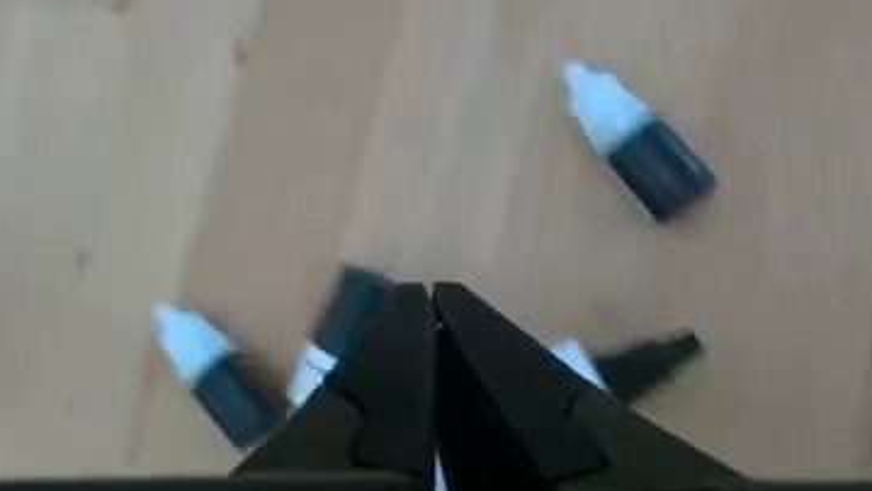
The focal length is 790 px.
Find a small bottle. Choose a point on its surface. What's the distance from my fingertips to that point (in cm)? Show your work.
Where the fingertips would meet: at (424, 311), depth ≈ 11.0 cm
Small bottle: at (666, 176), depth ≈ 19.4 cm
Ahead = object depth − fingertip depth = 19.4 − 11.0 = 8.4 cm
Right of the fingertips ≈ 6.8 cm
Down from the fingertips ≈ -1.8 cm
Straight-line distance = √(ahead² + right² + down²) = √(8.4² + 6.8² + (-1.8)²) = 11.0 cm
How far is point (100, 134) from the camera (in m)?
0.263
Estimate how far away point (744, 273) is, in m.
0.200
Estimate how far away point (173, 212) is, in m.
0.250
